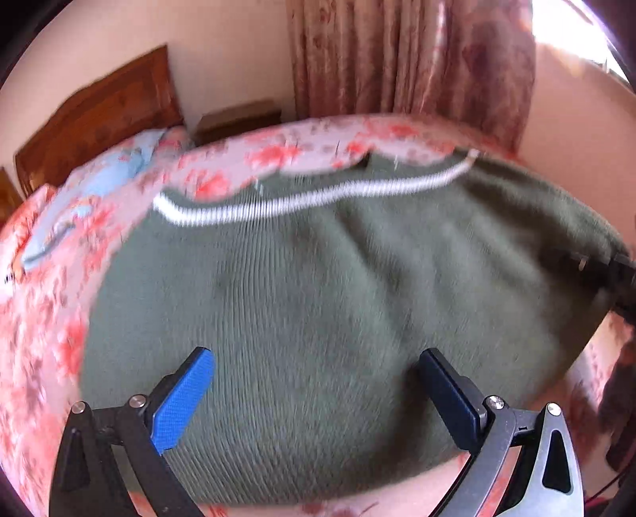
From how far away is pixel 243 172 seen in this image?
27.6 cm

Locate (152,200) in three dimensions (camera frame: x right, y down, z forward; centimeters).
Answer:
(-21.8, -10.2, 26.3)

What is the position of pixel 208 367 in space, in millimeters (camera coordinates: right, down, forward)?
(-52, 44, 106)

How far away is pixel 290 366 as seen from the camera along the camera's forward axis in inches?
4.48

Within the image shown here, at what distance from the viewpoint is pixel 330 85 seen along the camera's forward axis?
0.813 m

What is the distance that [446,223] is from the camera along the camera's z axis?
0.175 m

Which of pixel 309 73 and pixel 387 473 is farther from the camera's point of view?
pixel 309 73

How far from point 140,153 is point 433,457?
1286 millimetres

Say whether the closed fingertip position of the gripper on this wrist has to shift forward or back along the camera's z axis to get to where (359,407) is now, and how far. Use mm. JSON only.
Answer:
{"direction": "back", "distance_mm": 32}

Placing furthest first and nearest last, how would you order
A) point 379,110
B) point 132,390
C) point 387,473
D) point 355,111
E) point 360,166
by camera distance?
point 355,111 > point 379,110 > point 360,166 > point 132,390 > point 387,473

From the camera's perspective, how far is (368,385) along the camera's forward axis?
0.343ft

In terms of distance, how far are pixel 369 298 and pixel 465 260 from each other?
7.8cm

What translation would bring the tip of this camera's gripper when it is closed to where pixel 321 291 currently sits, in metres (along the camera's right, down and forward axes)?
(0.004, -0.027, 0.008)

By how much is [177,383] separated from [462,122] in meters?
0.678

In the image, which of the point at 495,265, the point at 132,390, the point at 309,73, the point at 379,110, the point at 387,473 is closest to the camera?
the point at 387,473

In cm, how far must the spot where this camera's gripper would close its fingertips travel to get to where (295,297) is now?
2.7

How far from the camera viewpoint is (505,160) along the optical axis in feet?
1.033

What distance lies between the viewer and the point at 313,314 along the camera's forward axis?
0.428 feet

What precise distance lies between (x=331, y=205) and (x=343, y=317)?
0.100m

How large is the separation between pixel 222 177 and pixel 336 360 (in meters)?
0.263

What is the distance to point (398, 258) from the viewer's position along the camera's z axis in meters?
0.151

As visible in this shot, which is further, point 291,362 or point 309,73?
point 309,73

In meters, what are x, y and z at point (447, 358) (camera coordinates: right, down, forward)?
(0.068, 0.042, 0.108)

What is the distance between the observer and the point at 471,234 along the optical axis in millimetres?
164

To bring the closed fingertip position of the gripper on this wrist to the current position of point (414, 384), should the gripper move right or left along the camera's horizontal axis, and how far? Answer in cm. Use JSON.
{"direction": "right", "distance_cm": 4.7}

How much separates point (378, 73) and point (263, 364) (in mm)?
795
